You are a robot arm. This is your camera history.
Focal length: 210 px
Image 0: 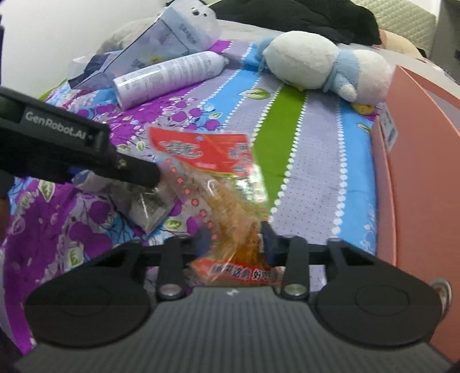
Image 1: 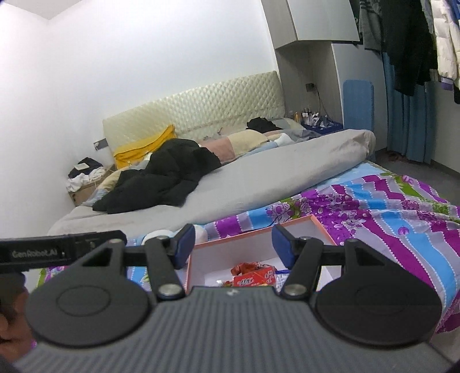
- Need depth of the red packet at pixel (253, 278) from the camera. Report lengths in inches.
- 18.9 in
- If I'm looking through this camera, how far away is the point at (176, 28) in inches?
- 67.1 in
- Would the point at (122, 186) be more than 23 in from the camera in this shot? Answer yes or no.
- yes
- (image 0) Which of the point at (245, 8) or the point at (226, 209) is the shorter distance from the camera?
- the point at (226, 209)
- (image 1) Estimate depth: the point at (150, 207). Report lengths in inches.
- 36.0 in
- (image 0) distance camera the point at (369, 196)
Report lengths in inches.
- 7.4 in
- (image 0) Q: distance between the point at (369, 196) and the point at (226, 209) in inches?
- 6.1 in
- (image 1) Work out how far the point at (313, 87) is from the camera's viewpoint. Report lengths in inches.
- 79.8 in
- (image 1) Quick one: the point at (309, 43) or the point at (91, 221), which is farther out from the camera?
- the point at (309, 43)
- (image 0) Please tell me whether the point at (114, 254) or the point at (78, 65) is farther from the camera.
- the point at (78, 65)
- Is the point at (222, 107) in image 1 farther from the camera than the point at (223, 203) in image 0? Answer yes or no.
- yes
